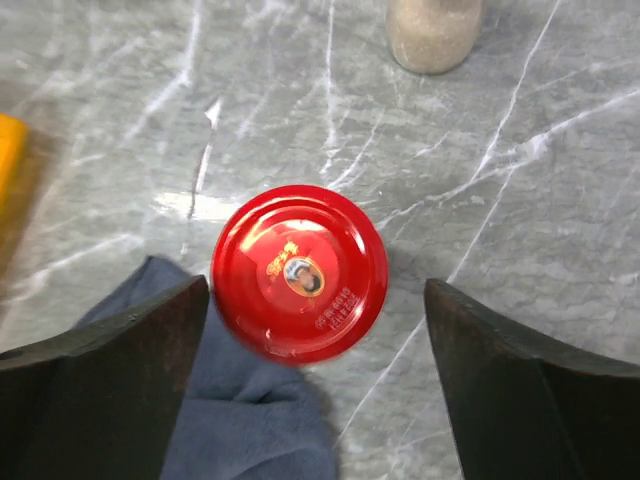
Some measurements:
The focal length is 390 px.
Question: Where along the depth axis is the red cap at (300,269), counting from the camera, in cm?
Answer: 14.1 cm

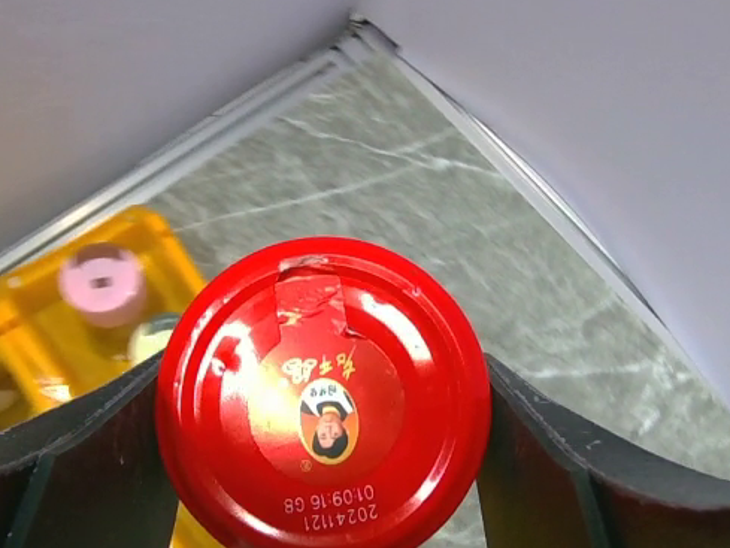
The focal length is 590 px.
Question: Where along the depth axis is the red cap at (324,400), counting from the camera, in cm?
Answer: 10.8 cm

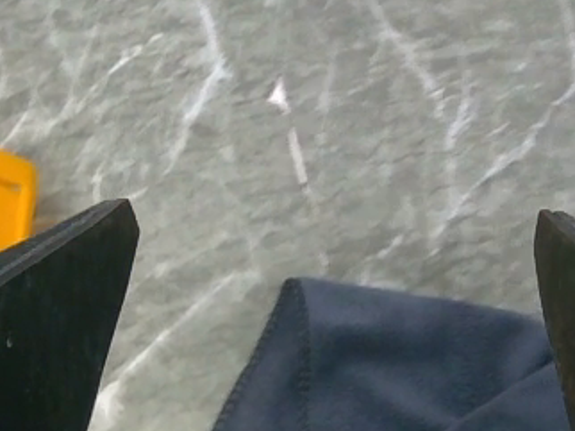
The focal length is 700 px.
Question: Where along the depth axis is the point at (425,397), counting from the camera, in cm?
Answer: 33.1 cm

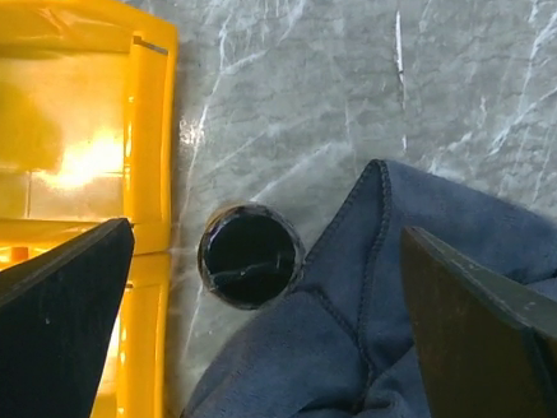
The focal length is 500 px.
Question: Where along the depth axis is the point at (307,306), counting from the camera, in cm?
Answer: 29.2 cm

